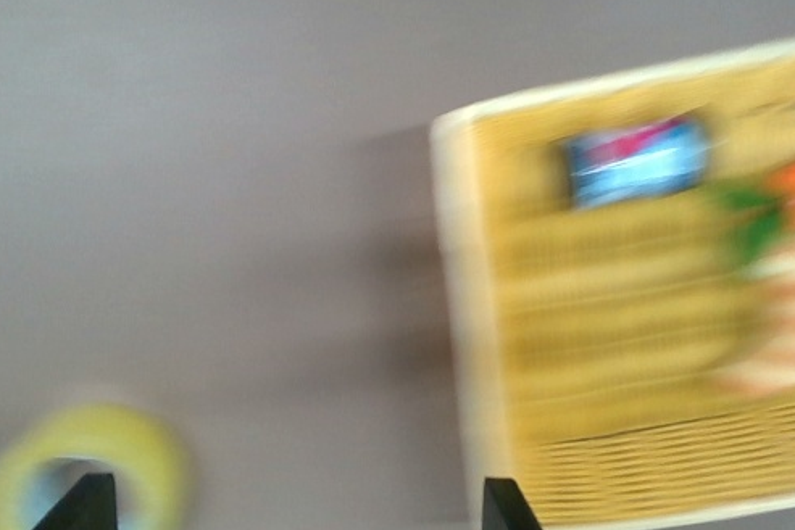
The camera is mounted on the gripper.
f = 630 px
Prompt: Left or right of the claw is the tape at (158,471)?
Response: left

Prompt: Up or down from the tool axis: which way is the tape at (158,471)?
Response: down

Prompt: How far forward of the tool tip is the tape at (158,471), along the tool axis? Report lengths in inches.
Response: approx. 10in

